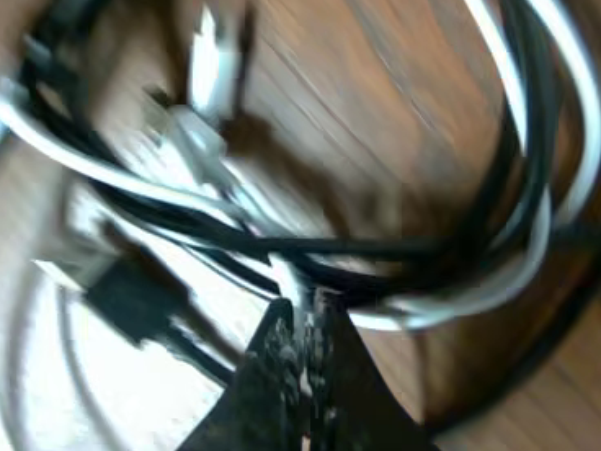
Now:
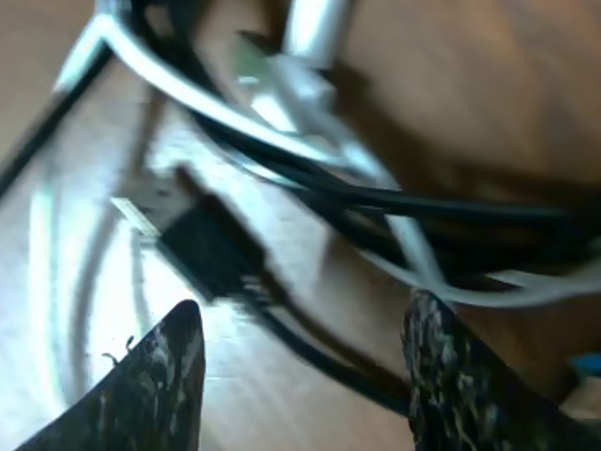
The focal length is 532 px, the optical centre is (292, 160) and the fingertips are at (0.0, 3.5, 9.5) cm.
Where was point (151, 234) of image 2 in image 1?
[74, 290]
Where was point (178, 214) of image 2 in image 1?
[100, 268]
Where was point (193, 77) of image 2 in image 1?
[92, 151]
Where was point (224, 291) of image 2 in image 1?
[150, 334]
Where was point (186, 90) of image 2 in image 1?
[86, 164]
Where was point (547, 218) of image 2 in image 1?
[417, 252]
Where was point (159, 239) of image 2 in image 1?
[79, 295]
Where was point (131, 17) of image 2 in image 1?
[27, 101]
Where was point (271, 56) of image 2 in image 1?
[172, 115]
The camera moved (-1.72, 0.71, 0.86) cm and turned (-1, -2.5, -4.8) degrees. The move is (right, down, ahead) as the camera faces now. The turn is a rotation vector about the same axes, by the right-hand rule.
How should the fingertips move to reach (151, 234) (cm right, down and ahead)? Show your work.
In image 1: (74, 290)
Lens distortion: small
With the camera's turn undone = (74, 290) rotated by (1, 2.5, 4.8) degrees = (92, 261)
Disparity in x = 92 - 151 = -59 px
Pixels from centre = 92 - 292 = -200 px
Depth = (focal length × move right - pixels from centre × move ahead) / disparity = (532 × (-1.72) - (-200) × 0.86) / (-59) = (-915.04 - (-172)) / (-59) = -743.04 / (-59) = 12.6 cm
Right of the camera = (x - centre x) × depth / focal length = (151 - 292) × 12.6 / 532 = -3.3 cm
Down from the camera = (y - centre y) × depth / focal length = (234 - 160) × 12.6 / 532 = 1.8 cm
From the fingertips = (right, down, depth) - fingertips = (-3.3, 1.8, 12.6) - (0.0, 3.5, 9.5) = (-3.3, -1.7, 3.1) cm
Would the fingertips close on that exact spot? no
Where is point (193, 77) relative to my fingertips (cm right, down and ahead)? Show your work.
In image 1: (92, 151)
Lens distortion: small
With the camera's turn undone = (92, 151) rotated by (1, 2.5, 4.8) degrees = (120, 126)
Disparity in x = 120 - 193 = -73 px
Pixels from centre = 120 - 292 = -172 px
Depth = (focal length × move right - pixels from centre × move ahead) / disparity = (532 × (-1.72) - (-172) × 0.86) / (-73) = (-915.04 - (-147.92)) / (-73) = -767.12 / (-73) = 10.5 cm
Right of the camera = (x - centre x) × depth / focal length = (193 - 292) × 10.5 / 532 = -2.0 cm
Down from the camera = (y - centre y) × depth / focal length = (77 - 160) × 10.5 / 532 = -1.6 cm
From the fingertips = (right, down, depth) - fingertips = (-2.0, -1.6, 10.5) - (0.0, 3.5, 9.5) = (-2.0, -5.1, 1.0) cm
Would the fingertips close on that exact spot? no
